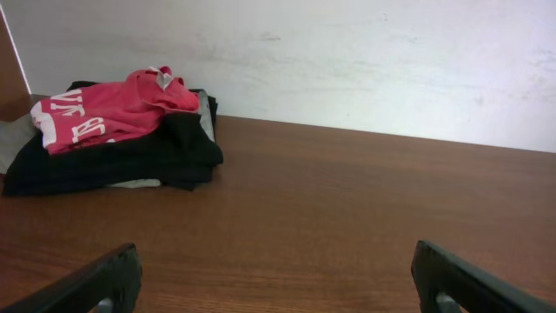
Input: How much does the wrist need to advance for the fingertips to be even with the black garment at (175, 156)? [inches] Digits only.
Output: 11.1
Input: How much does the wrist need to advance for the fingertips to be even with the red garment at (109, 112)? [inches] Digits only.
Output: 12.8
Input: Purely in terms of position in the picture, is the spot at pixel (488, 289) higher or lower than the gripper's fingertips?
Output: lower
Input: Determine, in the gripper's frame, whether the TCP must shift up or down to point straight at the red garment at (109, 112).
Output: down
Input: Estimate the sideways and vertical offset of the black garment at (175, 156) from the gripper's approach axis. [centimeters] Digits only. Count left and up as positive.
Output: [14.6, -10.0]
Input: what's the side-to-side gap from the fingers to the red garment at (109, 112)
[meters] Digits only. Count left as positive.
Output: 0.250
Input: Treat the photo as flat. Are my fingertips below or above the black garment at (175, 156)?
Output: below
